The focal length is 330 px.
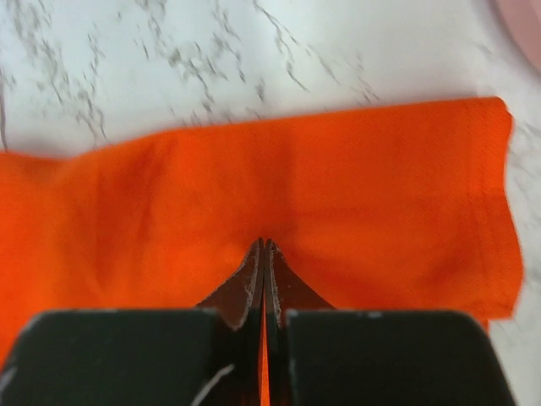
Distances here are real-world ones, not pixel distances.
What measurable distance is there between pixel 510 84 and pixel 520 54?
0.013 meters

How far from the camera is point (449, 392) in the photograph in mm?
29

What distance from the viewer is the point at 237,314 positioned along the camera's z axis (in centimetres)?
7.3

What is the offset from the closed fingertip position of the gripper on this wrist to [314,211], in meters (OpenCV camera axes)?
(0.022, -0.017, -0.002)

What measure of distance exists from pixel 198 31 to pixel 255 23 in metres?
0.025

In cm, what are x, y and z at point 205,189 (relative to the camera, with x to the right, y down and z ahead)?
(-2.8, -0.6, 14.6)

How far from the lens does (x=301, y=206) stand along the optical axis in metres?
0.147

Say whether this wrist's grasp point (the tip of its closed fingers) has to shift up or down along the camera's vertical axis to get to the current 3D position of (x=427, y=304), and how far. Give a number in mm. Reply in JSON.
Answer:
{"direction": "down", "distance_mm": 25}

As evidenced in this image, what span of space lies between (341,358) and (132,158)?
0.441ft

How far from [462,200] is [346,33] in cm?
9.3

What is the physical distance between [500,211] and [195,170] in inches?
5.51

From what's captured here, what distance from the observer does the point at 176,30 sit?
14.3 centimetres

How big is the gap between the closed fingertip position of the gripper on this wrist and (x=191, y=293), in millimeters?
40

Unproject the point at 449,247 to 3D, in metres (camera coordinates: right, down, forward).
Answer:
(0.082, 0.020, 0.149)

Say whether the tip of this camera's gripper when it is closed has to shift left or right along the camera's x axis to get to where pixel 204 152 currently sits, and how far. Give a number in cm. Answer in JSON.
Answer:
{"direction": "left", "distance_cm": 2.6}

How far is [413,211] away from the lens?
0.489ft

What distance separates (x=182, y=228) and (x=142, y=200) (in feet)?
0.072

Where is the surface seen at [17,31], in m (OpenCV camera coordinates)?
(-0.107, -0.074, 0.140)

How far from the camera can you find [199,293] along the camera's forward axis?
0.152m

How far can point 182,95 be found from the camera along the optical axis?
147mm

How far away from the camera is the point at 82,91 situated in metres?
0.145

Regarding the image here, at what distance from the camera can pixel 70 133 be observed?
14.7 cm
